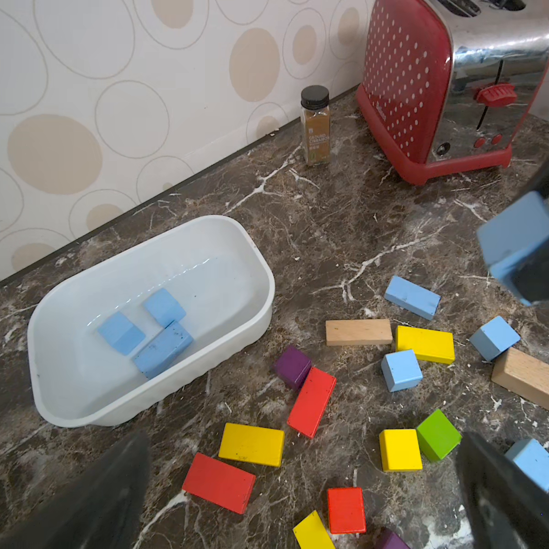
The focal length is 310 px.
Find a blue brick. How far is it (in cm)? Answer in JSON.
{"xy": [412, 297], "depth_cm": 37.3}
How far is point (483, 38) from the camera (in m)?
0.365
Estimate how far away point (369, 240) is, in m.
0.442
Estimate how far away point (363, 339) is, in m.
0.348
